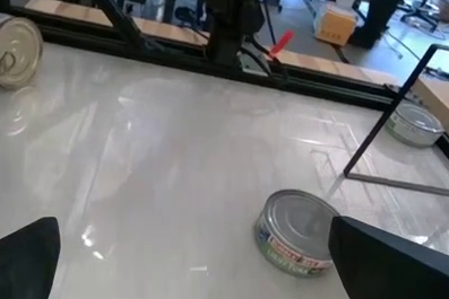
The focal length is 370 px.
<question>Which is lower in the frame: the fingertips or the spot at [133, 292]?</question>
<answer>the spot at [133, 292]</answer>
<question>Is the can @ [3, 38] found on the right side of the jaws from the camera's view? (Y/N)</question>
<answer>N</answer>
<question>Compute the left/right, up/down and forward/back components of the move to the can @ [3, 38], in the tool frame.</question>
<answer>21.3 cm left, 5.6 cm up, 37.6 cm forward</answer>
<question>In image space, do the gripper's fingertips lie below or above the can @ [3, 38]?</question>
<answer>below</answer>
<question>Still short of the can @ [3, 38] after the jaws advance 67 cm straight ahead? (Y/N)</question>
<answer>N</answer>
